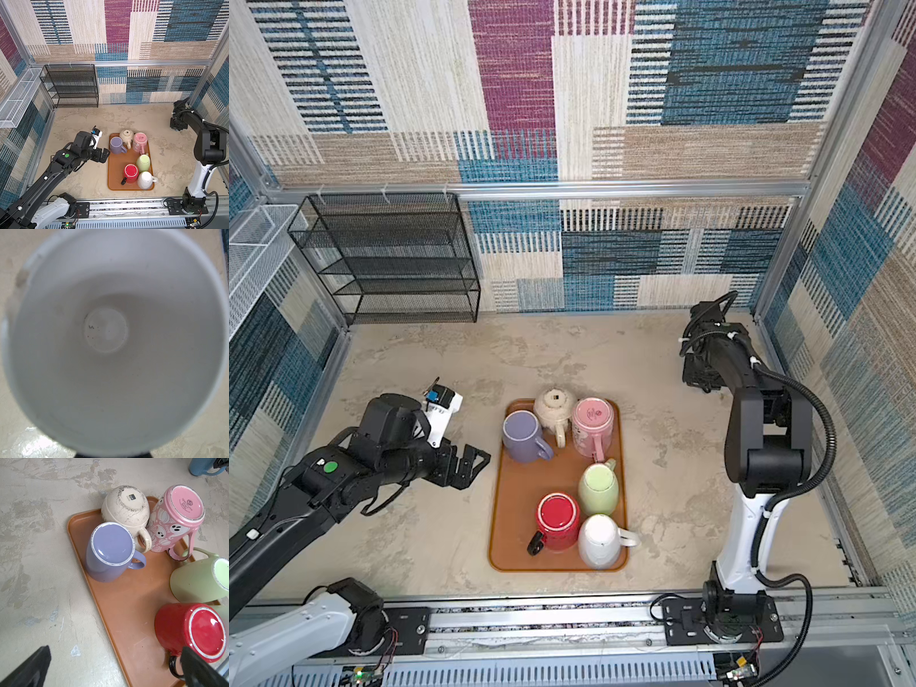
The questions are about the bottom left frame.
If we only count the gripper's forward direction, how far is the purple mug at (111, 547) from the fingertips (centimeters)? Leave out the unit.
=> 14.7
